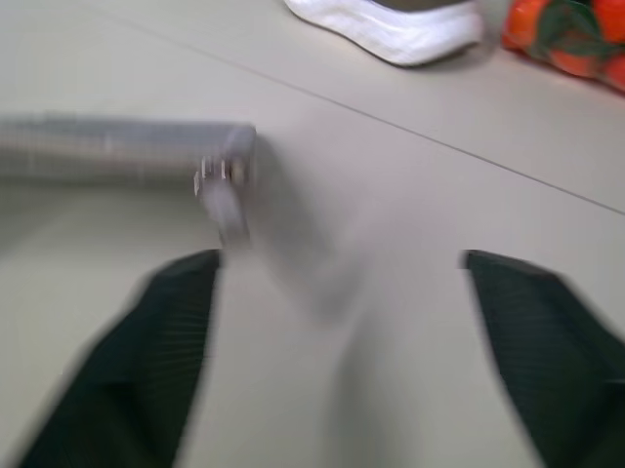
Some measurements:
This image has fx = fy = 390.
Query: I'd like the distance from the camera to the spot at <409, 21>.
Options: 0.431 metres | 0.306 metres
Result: 0.306 metres
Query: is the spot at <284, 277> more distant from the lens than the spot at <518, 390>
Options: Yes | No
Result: Yes
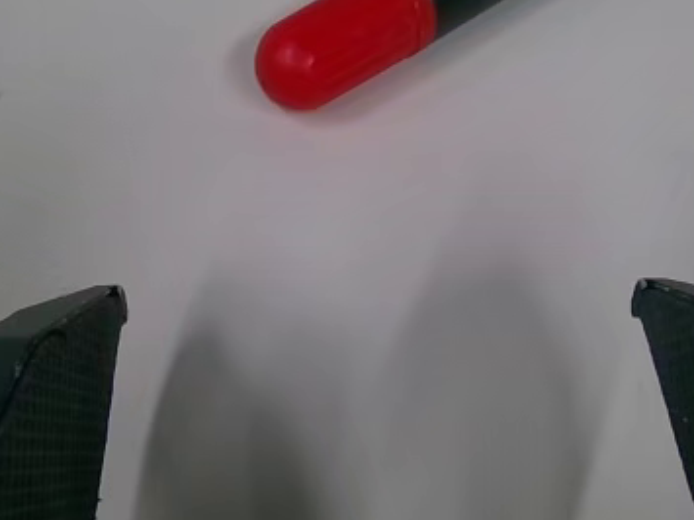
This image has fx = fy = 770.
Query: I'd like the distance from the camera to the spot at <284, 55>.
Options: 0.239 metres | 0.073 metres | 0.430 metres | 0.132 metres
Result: 0.132 metres
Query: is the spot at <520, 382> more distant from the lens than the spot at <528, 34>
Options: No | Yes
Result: No
